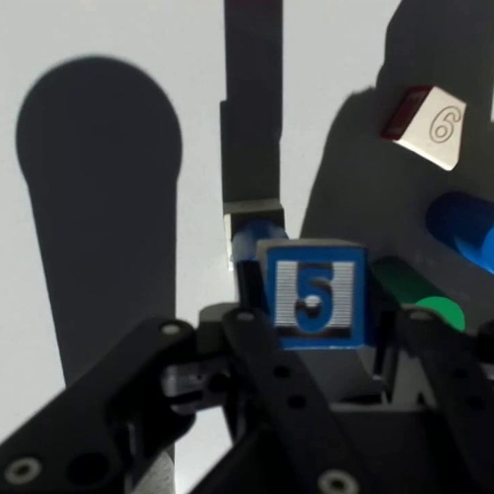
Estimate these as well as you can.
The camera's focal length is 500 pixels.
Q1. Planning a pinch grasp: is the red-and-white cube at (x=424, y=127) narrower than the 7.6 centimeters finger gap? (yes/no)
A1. yes

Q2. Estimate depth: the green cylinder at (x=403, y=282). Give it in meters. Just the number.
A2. 0.251

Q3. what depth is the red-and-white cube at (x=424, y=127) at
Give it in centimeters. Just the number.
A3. 23.6

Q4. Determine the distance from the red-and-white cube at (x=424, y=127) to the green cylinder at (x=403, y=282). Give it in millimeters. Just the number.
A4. 75

